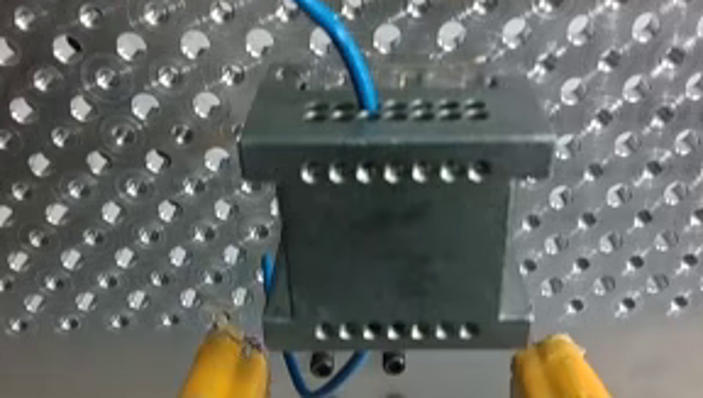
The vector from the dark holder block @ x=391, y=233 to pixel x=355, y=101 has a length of 2.3 cm.
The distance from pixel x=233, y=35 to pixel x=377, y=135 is 13.3 cm.
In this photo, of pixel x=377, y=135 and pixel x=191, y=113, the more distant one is pixel x=191, y=113.
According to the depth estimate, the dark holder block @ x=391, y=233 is 12.5 cm from the camera.
